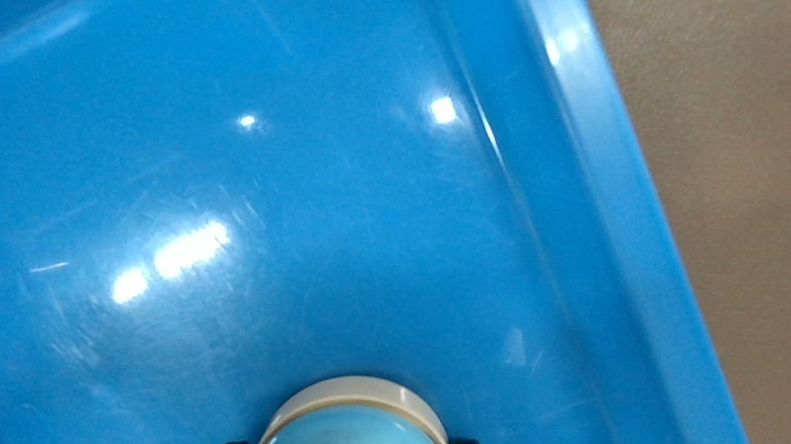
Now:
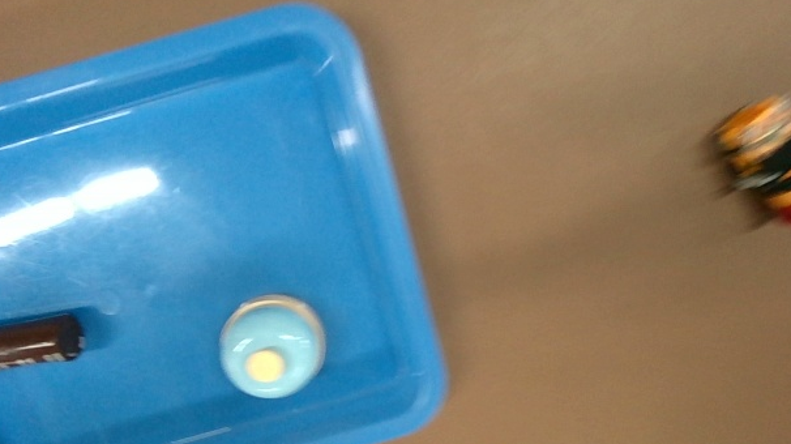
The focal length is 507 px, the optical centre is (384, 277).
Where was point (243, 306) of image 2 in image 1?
[284, 410]
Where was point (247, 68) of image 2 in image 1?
out of view
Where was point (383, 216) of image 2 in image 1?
[591, 157]
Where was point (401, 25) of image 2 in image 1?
out of view
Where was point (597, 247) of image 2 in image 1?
out of view
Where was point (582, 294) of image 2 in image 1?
out of view
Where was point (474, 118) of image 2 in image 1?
out of view
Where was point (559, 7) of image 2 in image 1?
out of view
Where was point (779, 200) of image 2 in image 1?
out of view
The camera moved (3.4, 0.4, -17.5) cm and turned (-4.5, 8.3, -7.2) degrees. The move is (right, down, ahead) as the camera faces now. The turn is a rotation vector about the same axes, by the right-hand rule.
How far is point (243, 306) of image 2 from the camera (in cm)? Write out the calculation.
In image 1: (284, 410)
Lens distortion: small
With the camera's turn undone = (284, 410) rotated by (4.5, -8.3, 7.2) degrees = (193, 354)
Shift in x = 193 - 243 = -50 px
Pixels from centre = 193 - 384 = -191 px
Depth = (focal length * move right - pixels from centre * move ahead) / shift = (507 * 3.4 - (-191) * (-17.5)) / (-50) = (1723.8 - 3342.5) / (-50) = -1618.7 / (-50) = 32.4 cm
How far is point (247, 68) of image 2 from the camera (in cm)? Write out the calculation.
In image 1: out of view, so can't triangulate
Depth ≈ 29.2 cm
